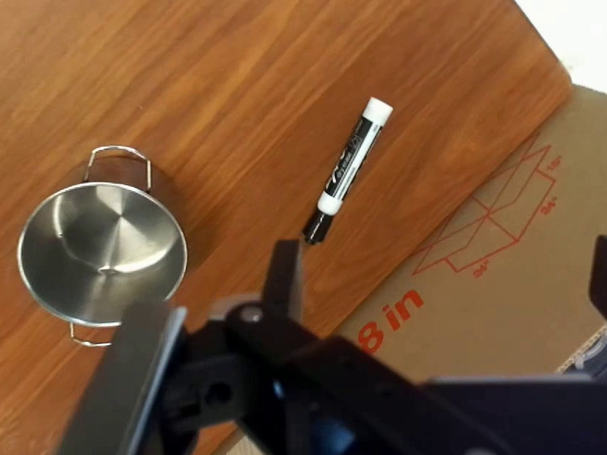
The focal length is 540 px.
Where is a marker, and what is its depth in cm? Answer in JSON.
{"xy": [348, 164], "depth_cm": 40.0}
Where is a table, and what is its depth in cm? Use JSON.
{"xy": [216, 69], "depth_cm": 36.5}
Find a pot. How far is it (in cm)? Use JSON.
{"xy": [100, 253], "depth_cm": 38.4}
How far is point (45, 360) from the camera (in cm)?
40.9
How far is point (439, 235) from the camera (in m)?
0.451
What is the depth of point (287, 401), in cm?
9.6
